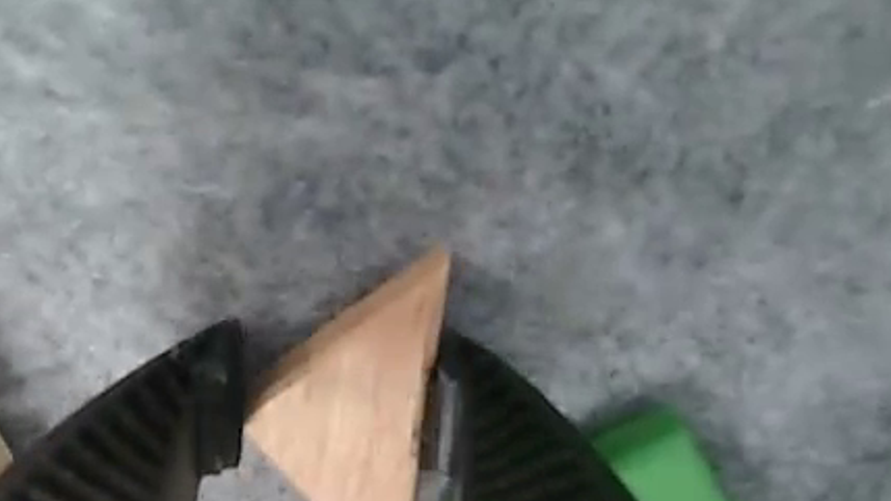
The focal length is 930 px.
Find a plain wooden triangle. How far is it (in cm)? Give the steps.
Pixel: (337, 420)
Opposite edges: (265, 393), (421, 418)
Apparent size = sqrt((421 - 265)^2 + (418 - 393)^2) = 158 px
Physical size ≈ 1.9 cm
Distance from the camera = focal length * physical size / apparent size = 930 * 1.9 / 158 = 11.2 cm
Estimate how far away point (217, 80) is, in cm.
10.6
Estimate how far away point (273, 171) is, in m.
0.111
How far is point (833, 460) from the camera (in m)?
0.122
